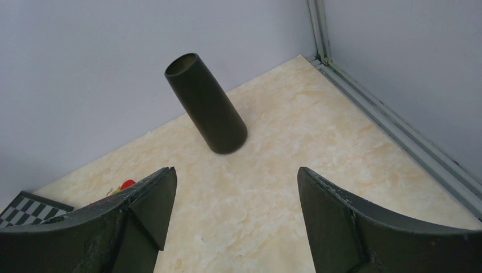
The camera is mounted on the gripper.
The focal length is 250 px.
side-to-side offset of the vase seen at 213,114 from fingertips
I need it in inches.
1.9 to the left
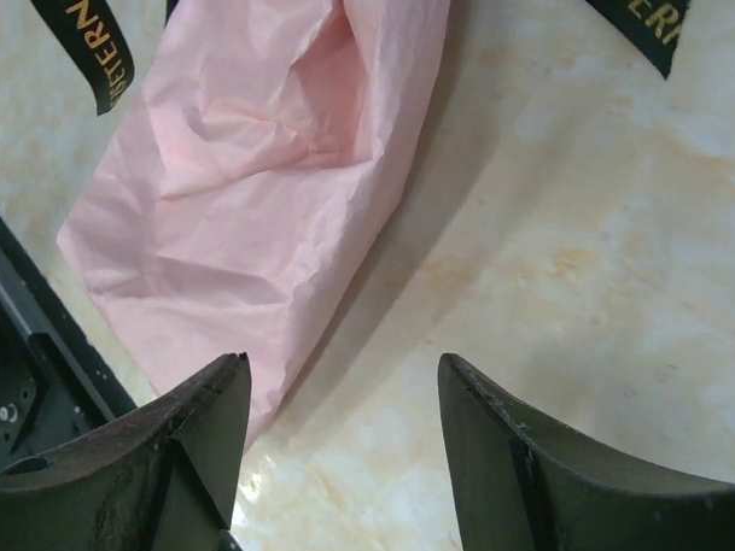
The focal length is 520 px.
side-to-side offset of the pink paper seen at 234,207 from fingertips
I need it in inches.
1.7 to the left
